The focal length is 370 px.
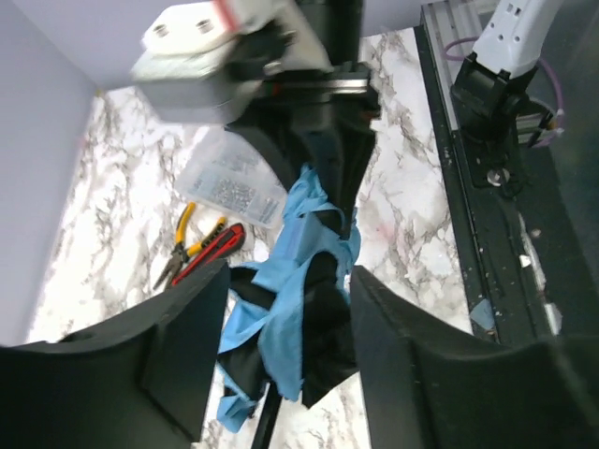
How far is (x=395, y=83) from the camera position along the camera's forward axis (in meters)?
0.66

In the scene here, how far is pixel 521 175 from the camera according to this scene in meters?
0.53

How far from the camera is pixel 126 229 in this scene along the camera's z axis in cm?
66.8

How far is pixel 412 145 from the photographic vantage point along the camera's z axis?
599 millimetres

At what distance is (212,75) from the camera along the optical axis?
4.97 inches

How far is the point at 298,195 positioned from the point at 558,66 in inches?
23.70

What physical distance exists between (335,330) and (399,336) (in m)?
0.12

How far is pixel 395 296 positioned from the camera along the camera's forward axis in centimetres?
10.5

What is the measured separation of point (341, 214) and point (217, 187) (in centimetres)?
42.0

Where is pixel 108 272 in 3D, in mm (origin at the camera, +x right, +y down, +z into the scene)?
(-341, 77, 640)

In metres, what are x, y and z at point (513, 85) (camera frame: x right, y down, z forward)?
(0.256, -0.174, 0.439)

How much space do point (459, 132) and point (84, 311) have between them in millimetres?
690

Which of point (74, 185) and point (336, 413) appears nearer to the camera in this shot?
point (336, 413)

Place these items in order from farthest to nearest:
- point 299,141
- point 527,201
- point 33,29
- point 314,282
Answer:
point 33,29 → point 527,201 → point 299,141 → point 314,282

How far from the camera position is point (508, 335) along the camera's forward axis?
18.16 inches

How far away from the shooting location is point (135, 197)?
69.3cm

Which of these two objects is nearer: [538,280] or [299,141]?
[299,141]

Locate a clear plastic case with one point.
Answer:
(229,182)
